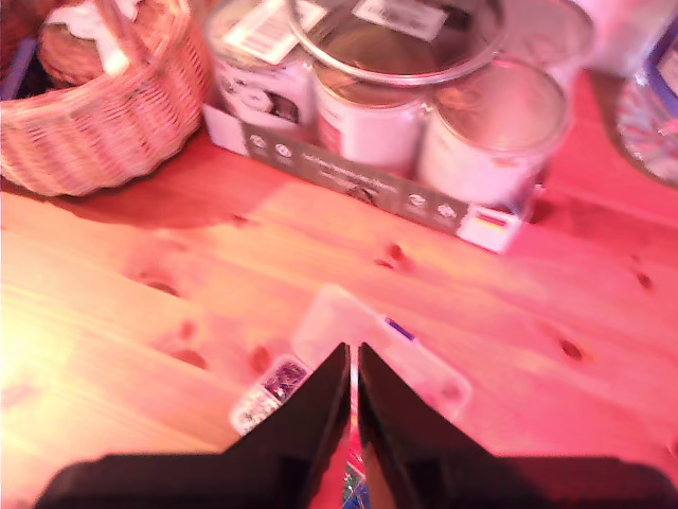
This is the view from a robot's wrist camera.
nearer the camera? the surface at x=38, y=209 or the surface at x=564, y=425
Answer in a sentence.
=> Of the surface at x=38, y=209 and the surface at x=564, y=425, nearest the camera position is the surface at x=564, y=425.
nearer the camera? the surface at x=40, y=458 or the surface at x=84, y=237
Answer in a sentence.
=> Of the surface at x=40, y=458 and the surface at x=84, y=237, nearest the camera position is the surface at x=40, y=458.
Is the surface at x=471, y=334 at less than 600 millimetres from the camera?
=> Yep.
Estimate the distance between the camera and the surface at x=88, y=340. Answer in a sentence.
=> In this image, the depth of the surface at x=88, y=340 is roughly 386 millimetres.
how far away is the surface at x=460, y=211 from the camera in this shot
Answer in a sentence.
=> The distance from the camera to the surface at x=460, y=211 is 405 millimetres.
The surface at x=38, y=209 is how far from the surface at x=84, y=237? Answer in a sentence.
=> The real-world distance between the surface at x=84, y=237 and the surface at x=38, y=209 is approximately 58 millimetres.
